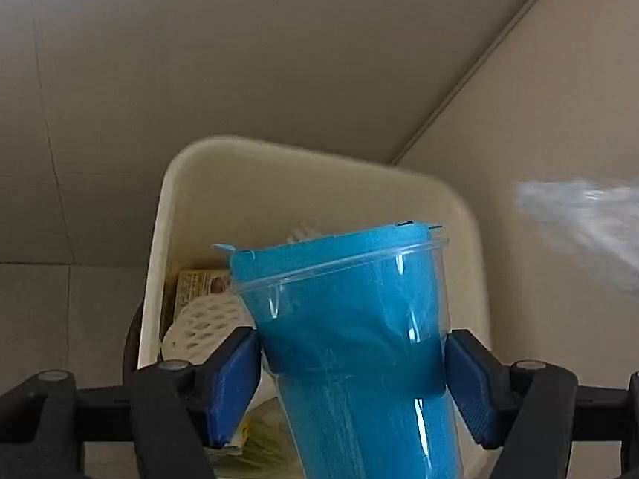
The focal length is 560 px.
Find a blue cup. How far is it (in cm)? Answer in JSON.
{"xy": [350, 313], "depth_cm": 12.4}
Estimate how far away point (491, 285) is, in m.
0.42
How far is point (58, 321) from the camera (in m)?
0.64
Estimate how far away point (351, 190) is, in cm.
38.9
